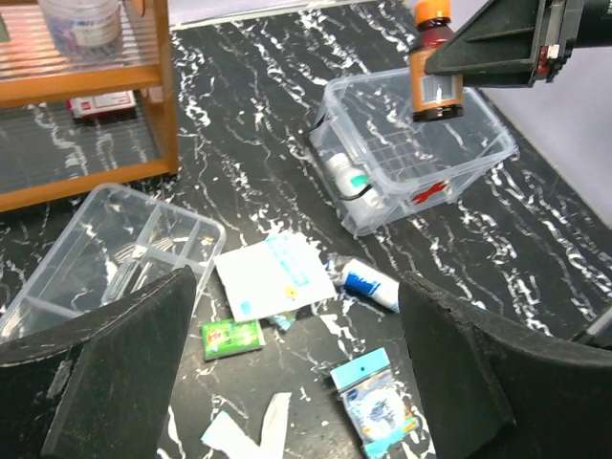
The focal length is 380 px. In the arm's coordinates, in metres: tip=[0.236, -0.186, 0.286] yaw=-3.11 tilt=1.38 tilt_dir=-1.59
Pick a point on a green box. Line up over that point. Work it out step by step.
Green box: at (228, 337)
Spot straight below the gripper: (231, 376)
Gap right in the picture ≈ -0.008 m
Gap up in the picture ≈ 0.034 m
Picture right, in the arm's axes = (cos(yaw), sin(yaw)) = (cos(-3.11), sin(-3.11)) = (-1.000, -0.032)
Picture up, in the arm's axes = (-sin(yaw), cos(yaw)) = (0.032, -1.000)
Move = gap right × picture right + gap up × picture up = -0.008 × (-1.000, -0.032) + 0.034 × (0.032, -1.000) = (0.009, -0.034) m
New position = tip + move = (0.236, -0.186) + (0.009, -0.034) = (0.245, -0.220) m
Distance to move = √(0.009² + (-0.034)²) = 0.035 m
Lined up before the move (within 0.02 m)? 0.035 ≥ 0.02, so no
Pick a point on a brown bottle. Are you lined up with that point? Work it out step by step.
Brown bottle: at (436, 95)
Spot straight below the gripper: (231, 376)
Gap right in the picture ≈ 0.134 m
Gap up in the picture ≈ 0.202 m
Picture right, in the arm's axes = (cos(yaw), sin(yaw)) = (cos(-3.11), sin(-3.11)) = (-1.000, -0.032)
Picture up, in the arm's axes = (-sin(yaw), cos(yaw)) = (0.032, -1.000)
Move = gap right × picture right + gap up × picture up = 0.134 × (-1.000, -0.032) + 0.202 × (0.032, -1.000) = (-0.128, -0.206) m
New position = tip + move = (0.236, -0.186) + (-0.128, -0.206) = (0.108, -0.392) m
Distance to move = √((-0.128)² + (-0.206)²) = 0.243 m
Lined up (within 0.02 m)? 0.243 ≥ 0.02, so no
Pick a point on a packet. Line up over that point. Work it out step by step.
Packet: at (381, 418)
Spot straight below the gripper: (231, 376)
Gap right in the picture ≈ 0.153 m
Gap up in the picture ≈ -0.038 m
Picture right, in the arm's axes = (cos(yaw), sin(yaw)) = (cos(-3.11), sin(-3.11)) = (-1.000, -0.032)
Picture up, in the arm's axes = (-sin(yaw), cos(yaw)) = (0.032, -1.000)
Move = gap right × picture right + gap up × picture up = 0.153 × (-1.000, -0.032) + (-0.038) × (0.032, -1.000) = (-0.154, 0.033) m
New position = tip + move = (0.236, -0.186) + (-0.154, 0.033) = (0.082, -0.153) m
Distance to move = √((-0.154)² + 0.033²) = 0.157 m
Lined up before the move (within 0.02 m)? 0.157 ≥ 0.02, so no
